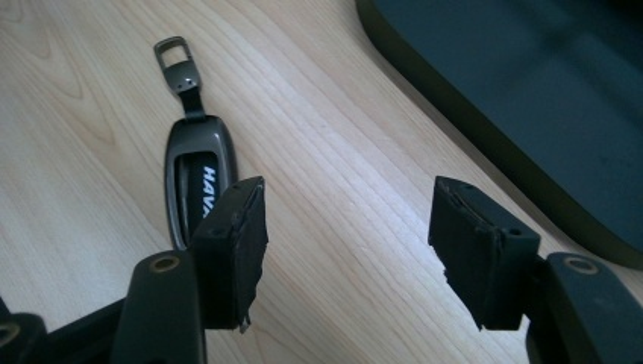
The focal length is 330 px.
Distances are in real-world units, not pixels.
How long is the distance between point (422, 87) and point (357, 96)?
0.132 feet

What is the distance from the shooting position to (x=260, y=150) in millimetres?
201

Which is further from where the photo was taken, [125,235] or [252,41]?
[252,41]

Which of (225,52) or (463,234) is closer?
(463,234)

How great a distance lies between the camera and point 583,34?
215 millimetres

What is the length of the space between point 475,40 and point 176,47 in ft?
0.648

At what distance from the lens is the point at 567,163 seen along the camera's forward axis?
0.197 meters

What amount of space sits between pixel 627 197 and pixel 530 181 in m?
0.065

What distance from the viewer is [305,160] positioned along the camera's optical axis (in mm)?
200

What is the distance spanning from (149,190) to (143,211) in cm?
1.3

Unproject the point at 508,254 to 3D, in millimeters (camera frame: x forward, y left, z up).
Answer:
(68, -39, -15)

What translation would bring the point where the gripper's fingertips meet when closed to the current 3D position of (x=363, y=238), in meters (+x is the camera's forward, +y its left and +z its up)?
(0.077, -0.015, -0.026)

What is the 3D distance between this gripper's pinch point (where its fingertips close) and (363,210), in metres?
0.083

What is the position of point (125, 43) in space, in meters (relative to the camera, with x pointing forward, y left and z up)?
(0.218, 0.131, 0.092)

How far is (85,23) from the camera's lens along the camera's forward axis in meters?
0.222

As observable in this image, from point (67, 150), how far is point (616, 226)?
331 mm

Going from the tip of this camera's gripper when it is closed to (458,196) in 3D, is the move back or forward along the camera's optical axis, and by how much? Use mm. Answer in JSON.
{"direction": "back", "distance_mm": 26}

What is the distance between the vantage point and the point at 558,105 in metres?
0.205

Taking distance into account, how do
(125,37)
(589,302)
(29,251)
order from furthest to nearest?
(125,37), (29,251), (589,302)

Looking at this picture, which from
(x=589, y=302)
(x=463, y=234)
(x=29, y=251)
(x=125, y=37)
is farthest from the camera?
(x=125, y=37)

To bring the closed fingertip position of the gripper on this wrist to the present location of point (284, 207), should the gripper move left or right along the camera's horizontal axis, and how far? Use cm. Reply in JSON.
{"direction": "left", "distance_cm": 3.0}

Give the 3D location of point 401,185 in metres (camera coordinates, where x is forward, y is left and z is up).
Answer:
(0.196, -0.048, -0.002)

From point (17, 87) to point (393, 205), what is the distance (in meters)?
0.251

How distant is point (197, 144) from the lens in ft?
0.601

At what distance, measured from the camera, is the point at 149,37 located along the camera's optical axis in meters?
0.219

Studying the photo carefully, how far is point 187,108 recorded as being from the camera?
0.635 feet
